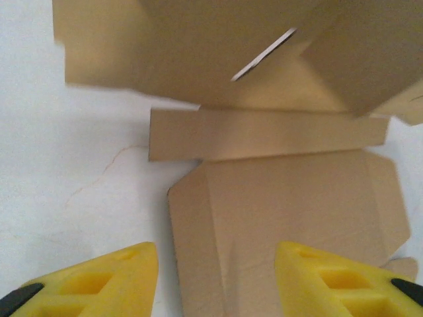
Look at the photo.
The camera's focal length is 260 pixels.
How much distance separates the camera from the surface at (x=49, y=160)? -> approx. 196 mm
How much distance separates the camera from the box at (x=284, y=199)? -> approx. 298 mm
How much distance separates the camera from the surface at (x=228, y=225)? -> approx. 254 mm
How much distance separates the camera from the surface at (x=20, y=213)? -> approx. 178 mm
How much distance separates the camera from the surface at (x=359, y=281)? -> approx. 66 mm
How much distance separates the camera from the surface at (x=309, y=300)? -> approx. 63 mm
